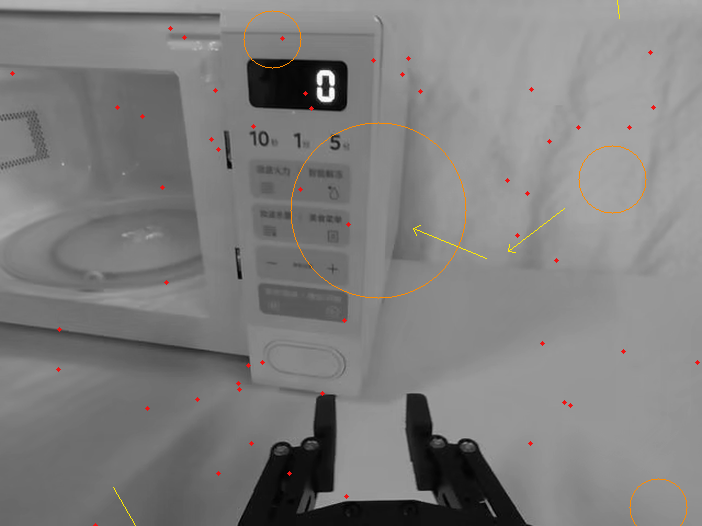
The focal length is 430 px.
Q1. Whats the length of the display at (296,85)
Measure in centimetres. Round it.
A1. 5 cm.

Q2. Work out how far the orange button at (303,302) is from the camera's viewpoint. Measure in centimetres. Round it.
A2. 28 cm.

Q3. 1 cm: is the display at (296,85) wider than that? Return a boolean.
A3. True

